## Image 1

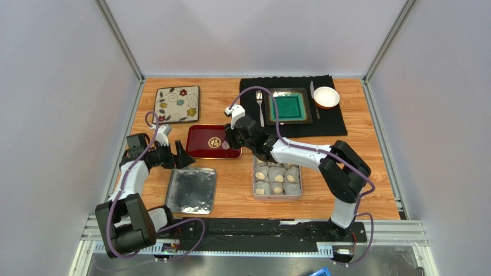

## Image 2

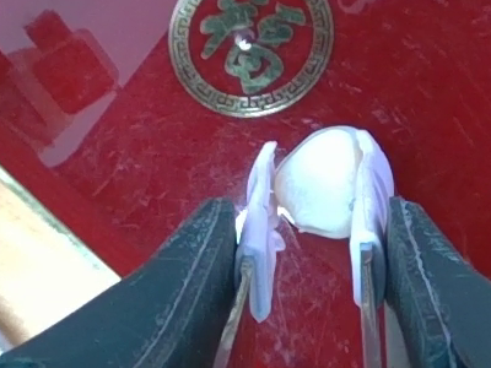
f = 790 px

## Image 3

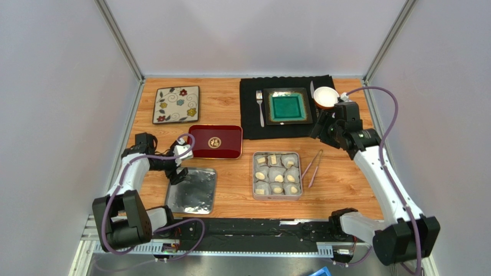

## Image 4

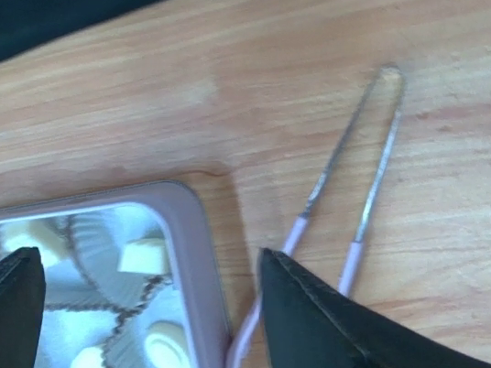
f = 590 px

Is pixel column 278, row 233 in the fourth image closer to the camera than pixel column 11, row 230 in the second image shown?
no
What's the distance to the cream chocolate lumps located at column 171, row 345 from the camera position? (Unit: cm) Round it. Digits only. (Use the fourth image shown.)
31
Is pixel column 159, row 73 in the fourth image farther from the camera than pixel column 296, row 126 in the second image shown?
yes
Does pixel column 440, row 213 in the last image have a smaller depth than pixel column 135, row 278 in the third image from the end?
no
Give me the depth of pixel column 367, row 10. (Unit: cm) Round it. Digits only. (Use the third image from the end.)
25
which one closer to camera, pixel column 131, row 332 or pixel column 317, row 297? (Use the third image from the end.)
pixel column 131, row 332
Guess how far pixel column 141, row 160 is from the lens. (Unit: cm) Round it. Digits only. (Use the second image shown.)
26
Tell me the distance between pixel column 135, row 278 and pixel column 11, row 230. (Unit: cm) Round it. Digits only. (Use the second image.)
18
